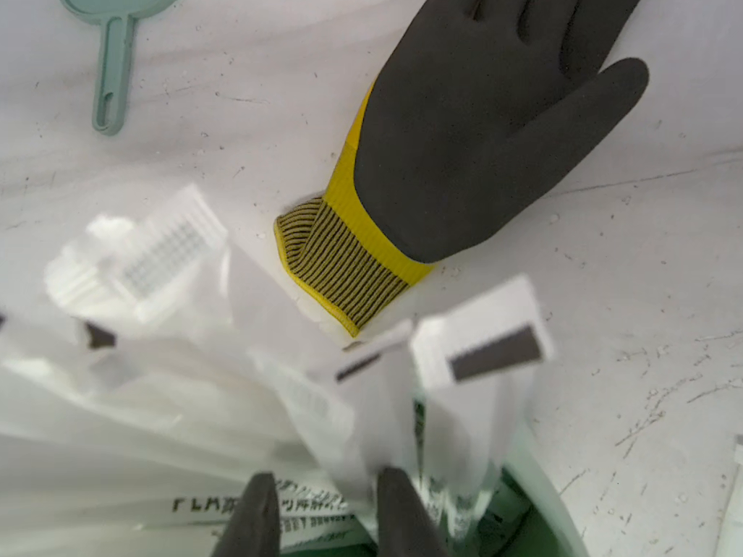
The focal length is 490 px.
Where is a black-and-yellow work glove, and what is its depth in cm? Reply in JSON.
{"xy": [493, 99], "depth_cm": 24.4}
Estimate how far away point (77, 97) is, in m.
0.351
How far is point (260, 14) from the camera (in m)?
0.314
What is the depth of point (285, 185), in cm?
29.1
